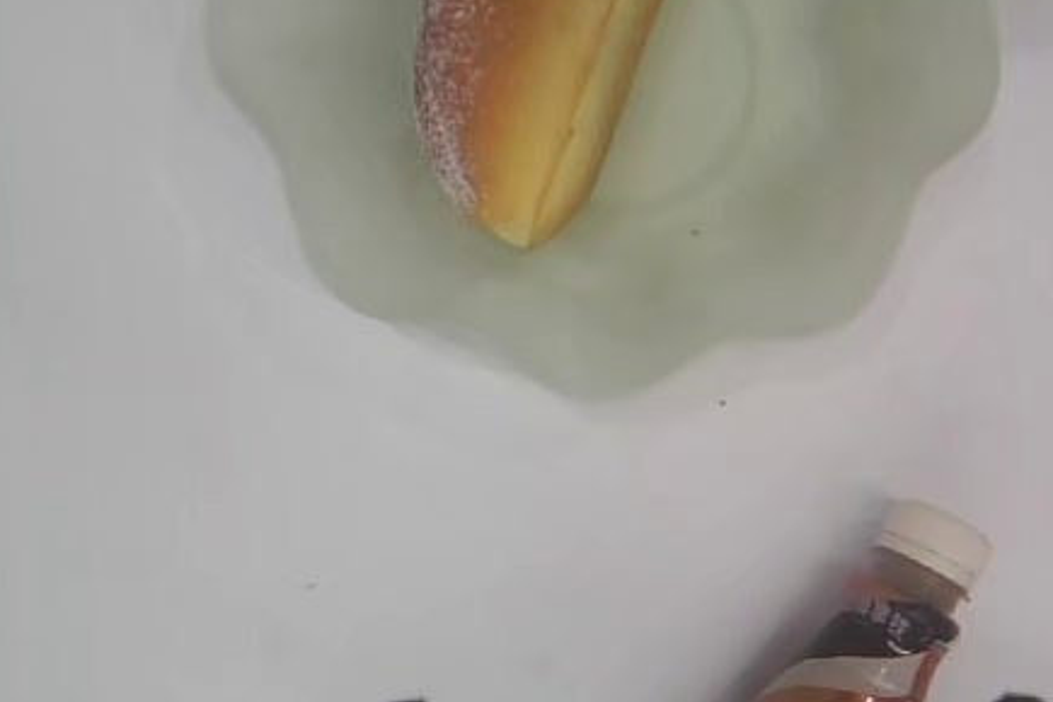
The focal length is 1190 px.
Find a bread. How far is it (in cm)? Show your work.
Pixel: (538, 15)
Edges: (416, 65), (625, 92)
Span in pixels = sqrt((625 - 416)**2 + (92 - 65)**2) = 211 px
True span ~ 5.8 cm
Distance from the camera = focal length * true span / span in pixels = 1190 * 5.8 / 211 = 32.7 cm
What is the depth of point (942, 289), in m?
0.390
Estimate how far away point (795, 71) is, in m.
0.386
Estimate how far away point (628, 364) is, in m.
0.346
